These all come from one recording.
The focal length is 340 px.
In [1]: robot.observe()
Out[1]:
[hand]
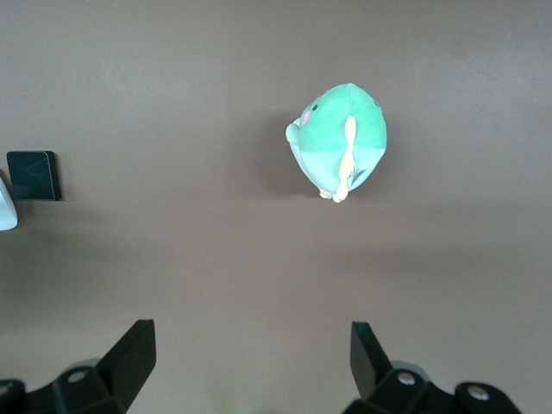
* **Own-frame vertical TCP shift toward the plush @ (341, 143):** up
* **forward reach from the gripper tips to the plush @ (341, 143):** 21.2 cm
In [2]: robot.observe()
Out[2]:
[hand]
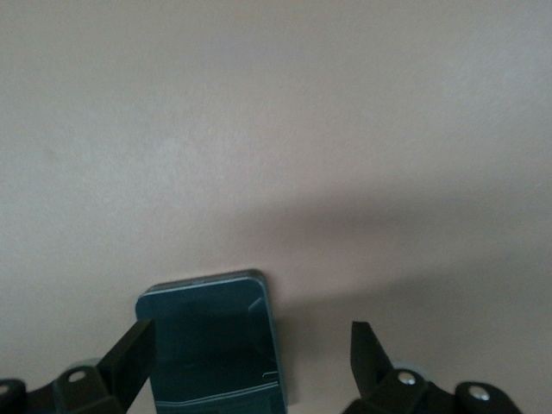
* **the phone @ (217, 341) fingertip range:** 3.2 cm
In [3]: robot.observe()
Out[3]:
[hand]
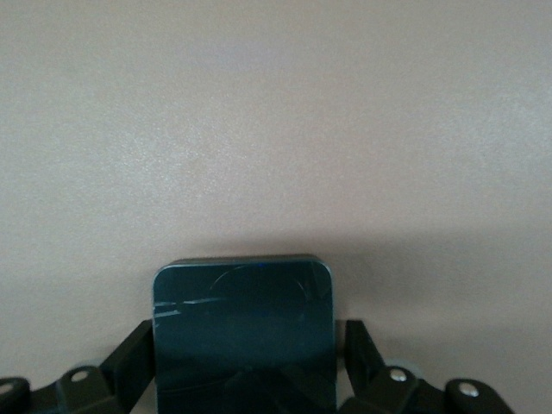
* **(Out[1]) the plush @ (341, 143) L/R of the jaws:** right
